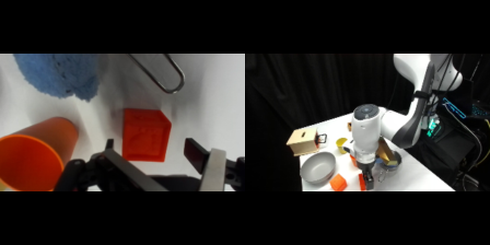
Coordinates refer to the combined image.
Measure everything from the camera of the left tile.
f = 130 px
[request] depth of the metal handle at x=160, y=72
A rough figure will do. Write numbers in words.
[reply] Seventeen centimetres.
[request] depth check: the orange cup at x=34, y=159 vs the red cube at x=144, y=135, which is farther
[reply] The orange cup.
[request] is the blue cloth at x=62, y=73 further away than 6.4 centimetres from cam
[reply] Yes.
